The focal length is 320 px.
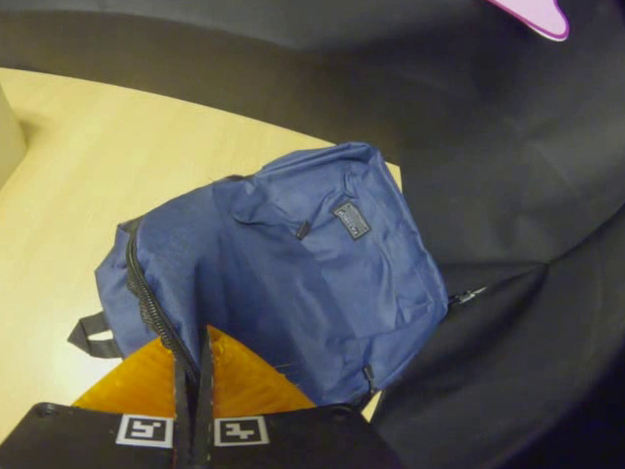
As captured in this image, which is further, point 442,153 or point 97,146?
point 442,153

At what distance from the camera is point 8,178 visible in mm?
274

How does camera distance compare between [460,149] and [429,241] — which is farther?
[429,241]

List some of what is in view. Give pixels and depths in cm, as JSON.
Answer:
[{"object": "schoolbag", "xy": [294, 267], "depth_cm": 32.5}]

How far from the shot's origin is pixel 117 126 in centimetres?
37.1

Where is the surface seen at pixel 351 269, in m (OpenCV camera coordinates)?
(0.043, 0.042, 0.342)

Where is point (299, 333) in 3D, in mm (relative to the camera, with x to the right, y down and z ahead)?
(-6, 107, 294)

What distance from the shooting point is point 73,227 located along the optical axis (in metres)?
0.296

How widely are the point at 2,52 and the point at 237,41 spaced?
47.4cm

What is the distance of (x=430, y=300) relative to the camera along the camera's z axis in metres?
0.349

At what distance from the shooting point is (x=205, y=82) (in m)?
0.394

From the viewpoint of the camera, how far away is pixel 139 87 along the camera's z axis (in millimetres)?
406

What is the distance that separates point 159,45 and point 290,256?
1.199 feet

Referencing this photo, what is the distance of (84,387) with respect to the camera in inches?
9.37

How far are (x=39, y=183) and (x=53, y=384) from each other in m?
0.300

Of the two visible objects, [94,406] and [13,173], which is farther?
[13,173]

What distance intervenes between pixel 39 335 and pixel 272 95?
18.37 inches

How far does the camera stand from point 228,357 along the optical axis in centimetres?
12.0
